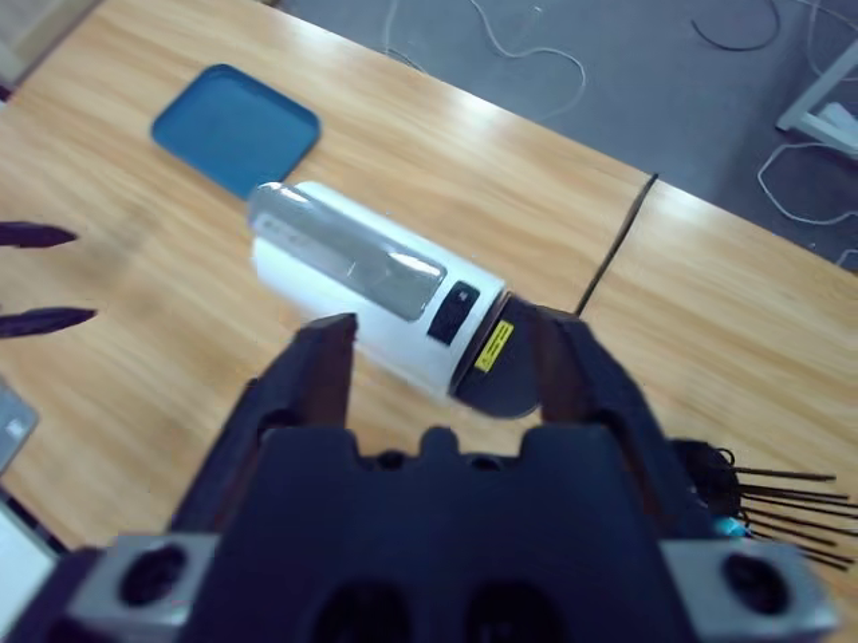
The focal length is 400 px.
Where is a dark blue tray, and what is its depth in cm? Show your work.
Position in the image: (233, 127)
Edge pixels: (206, 174), (264, 86)
Apparent span = sqrt((264 - 206)^2 + (174 - 86)^2) = 105 px
Actual span ≈ 16.7 cm
Distance from the camera = focal length * actual span / apparent span = 400 * 16.7 / 105 = 63.6 cm
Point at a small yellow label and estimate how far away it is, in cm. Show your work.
Position in the image: (502, 334)
Edge pixels: (480, 370), (508, 323)
Apparent span = sqrt((508 - 480)^2 + (370 - 323)^2) = 55 px
Actual span ≈ 4.7 cm
Distance from the camera = focal length * actual span / apparent span = 400 * 4.7 / 55 = 34.2 cm
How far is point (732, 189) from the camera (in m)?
1.37
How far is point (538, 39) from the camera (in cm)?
157.1
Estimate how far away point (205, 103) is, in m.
0.61
